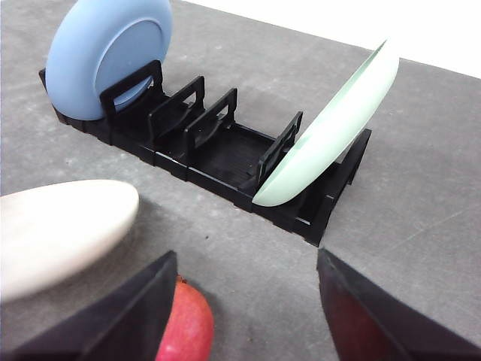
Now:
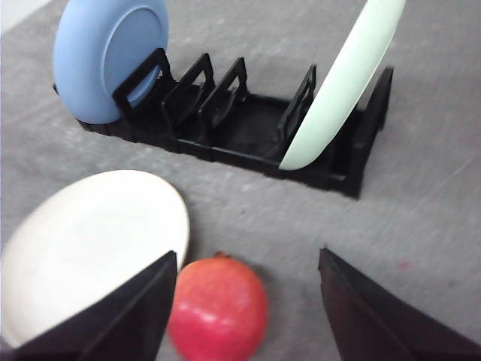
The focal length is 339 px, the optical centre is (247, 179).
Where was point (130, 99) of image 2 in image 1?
[116, 102]
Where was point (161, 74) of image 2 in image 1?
[152, 84]
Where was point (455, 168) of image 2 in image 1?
[408, 234]
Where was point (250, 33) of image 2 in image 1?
[245, 65]
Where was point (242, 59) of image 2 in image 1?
[235, 89]
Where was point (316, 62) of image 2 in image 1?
[302, 108]
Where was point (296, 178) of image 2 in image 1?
[264, 214]
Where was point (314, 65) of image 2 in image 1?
[300, 112]
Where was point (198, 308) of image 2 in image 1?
hidden
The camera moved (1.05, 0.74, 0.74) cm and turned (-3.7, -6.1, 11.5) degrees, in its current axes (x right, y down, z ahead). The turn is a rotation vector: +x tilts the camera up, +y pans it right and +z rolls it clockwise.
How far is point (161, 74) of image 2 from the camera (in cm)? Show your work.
Same point in image 1: (152, 84)
Lens distortion: small
Without the rotation = (152, 84) rotated by (3.7, 6.1, -11.5) degrees = (169, 80)
Parallax in x = 169 - 161 = 8 px, too small to triangulate
Estimated depth ≈ 49.6 cm
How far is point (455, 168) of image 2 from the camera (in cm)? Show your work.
Same point in image 1: (408, 234)
Lens distortion: small
Without the rotation = (408, 234) rotated by (3.7, 6.1, -11.5) degrees = (460, 176)
Parallax in y = 176 - 168 = 8 px, too small to triangulate
Estimated depth ≈ 34.6 cm
